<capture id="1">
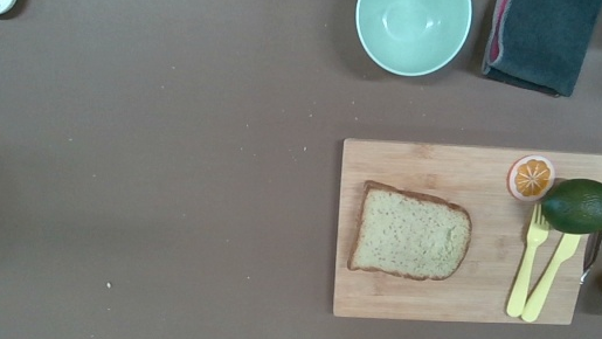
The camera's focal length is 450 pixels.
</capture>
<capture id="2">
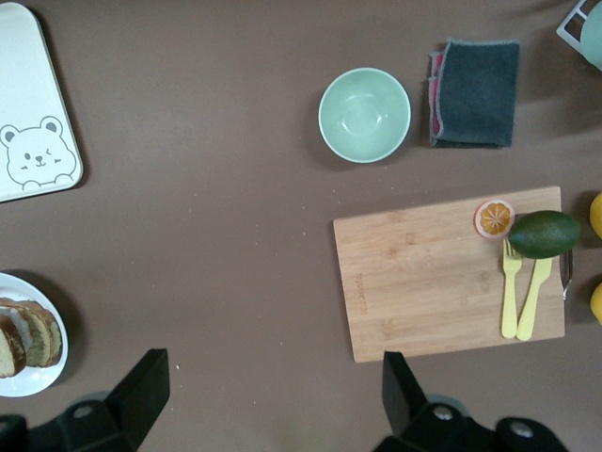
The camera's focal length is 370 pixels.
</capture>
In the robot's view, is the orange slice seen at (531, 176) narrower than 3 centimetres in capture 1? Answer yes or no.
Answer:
no
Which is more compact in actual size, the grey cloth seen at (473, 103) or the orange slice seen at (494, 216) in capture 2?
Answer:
the orange slice
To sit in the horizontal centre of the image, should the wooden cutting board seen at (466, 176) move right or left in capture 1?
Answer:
left
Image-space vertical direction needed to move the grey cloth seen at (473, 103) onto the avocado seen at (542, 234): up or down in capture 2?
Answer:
down
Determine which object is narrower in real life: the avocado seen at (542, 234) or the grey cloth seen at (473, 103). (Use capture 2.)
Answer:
the avocado
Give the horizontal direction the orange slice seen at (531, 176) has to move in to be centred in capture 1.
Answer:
left
